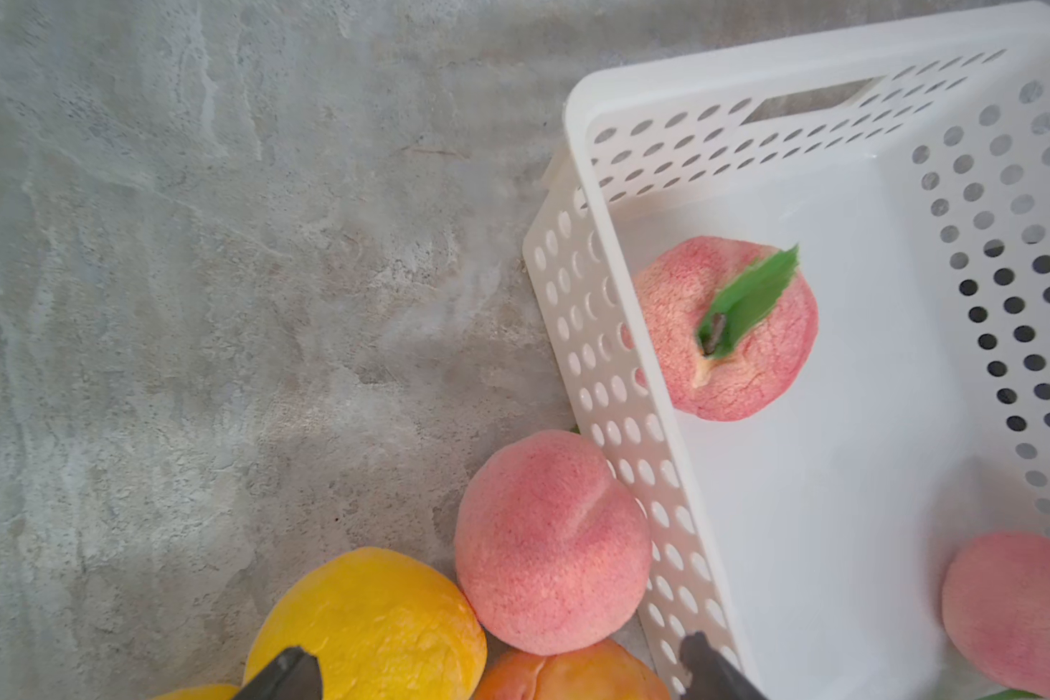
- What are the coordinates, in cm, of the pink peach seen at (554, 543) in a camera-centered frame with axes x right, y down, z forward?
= 1.4, 4.3, 14.1
